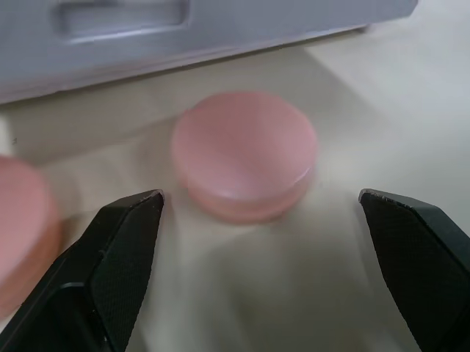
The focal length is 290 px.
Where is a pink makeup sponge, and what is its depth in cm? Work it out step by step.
Location: (244, 153)
Edges: (172, 157), (316, 157)
Size in the image = 316 - 172 = 144 px
Actual size: about 4.9 cm
Depth = focal length * actual size / size in the image = 290 * 4.9 / 144 = 9.9 cm
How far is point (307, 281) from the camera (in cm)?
9.6
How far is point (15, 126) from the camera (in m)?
0.121
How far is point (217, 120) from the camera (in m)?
0.102
